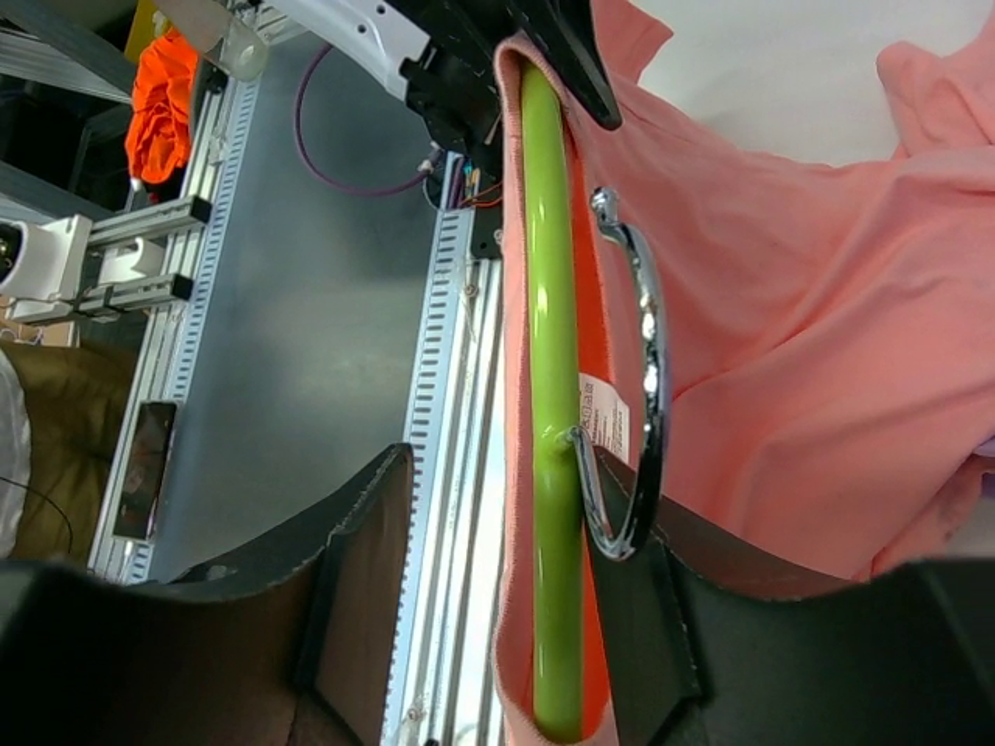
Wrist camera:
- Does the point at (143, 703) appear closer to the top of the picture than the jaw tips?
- no
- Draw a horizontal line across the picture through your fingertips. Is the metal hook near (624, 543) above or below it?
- below
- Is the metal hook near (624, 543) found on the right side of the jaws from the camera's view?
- yes
